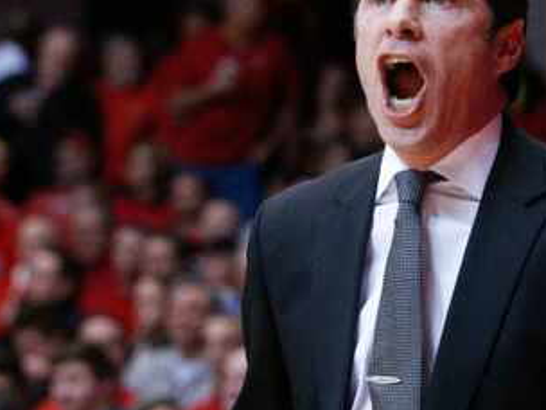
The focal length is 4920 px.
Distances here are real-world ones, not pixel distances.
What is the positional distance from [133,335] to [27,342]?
1.29m

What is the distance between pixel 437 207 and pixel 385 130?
0.14m

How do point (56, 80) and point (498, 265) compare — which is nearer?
point (498, 265)

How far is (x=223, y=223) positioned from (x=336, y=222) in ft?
57.1

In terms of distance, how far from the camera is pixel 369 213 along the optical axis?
237 inches

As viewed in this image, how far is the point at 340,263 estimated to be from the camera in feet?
19.6

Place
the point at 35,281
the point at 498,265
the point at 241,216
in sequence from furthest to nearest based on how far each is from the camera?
the point at 241,216, the point at 35,281, the point at 498,265

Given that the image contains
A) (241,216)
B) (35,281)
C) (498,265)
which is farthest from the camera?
(241,216)

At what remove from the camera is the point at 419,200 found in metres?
5.93

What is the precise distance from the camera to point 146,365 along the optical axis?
793 inches

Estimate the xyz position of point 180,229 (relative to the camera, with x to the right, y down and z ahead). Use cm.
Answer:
(-46, 12, 2451)

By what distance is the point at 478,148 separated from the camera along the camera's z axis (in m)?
5.95

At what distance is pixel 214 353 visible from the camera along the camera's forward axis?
1929 cm

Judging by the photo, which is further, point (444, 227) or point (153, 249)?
point (153, 249)

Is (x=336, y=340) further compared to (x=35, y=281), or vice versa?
(x=35, y=281)

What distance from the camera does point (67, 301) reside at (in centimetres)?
2217

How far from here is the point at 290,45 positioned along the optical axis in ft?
99.4

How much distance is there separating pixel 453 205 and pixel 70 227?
1787 cm

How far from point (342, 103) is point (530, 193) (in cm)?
2252

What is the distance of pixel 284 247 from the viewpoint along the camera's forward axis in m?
6.13

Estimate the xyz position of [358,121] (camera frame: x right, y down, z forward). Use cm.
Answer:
(49, -48, 2805)

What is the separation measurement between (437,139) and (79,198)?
18.7 metres

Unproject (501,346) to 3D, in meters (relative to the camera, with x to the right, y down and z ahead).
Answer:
(0.26, 0.16, 5.67)
